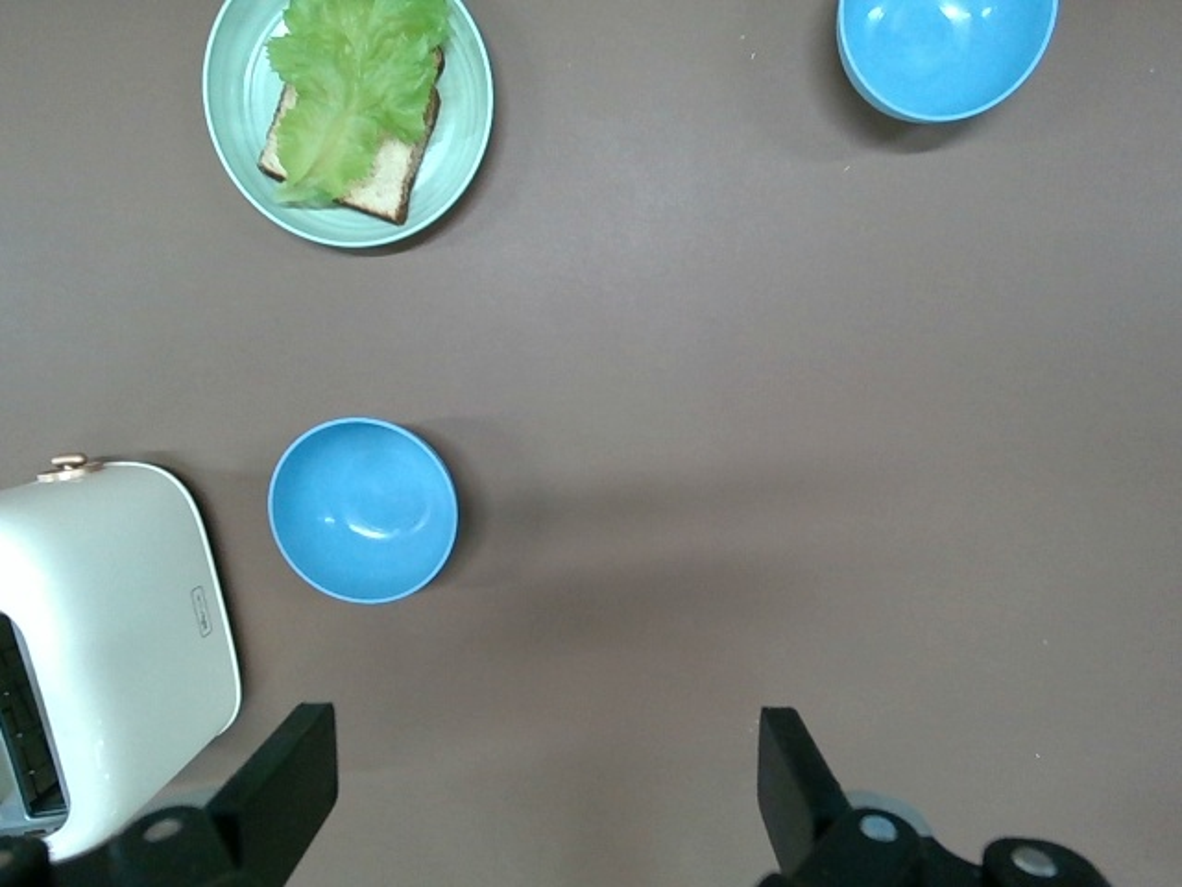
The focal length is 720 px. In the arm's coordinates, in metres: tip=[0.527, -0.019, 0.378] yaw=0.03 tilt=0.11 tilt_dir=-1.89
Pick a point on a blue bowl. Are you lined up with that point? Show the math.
Blue bowl: at (362, 510)
Where the gripper would land: (602, 436)
Gap right in the picture ≈ -0.185 m
Gap up in the picture ≈ -0.052 m
Picture right, in the arm's axes = (cos(yaw), sin(yaw)) = (cos(0.03), sin(0.03)) = (1.000, 0.030)
Picture up, in the arm's axes = (-sin(yaw), cos(yaw)) = (-0.030, 1.000)
Move = gap right × picture right + gap up × picture up = -0.185 × (1.000, 0.030) + (-0.052) × (-0.030, 1.000) = (-0.183, -0.058) m
New position = tip + move = (0.527, -0.019) + (-0.183, -0.058) = (0.344, -0.077) m
Length of the move = √((-0.183)² + (-0.058)²) = 0.192 m
Lined up (within 0.02 m)? 0.192 ≥ 0.02, so no
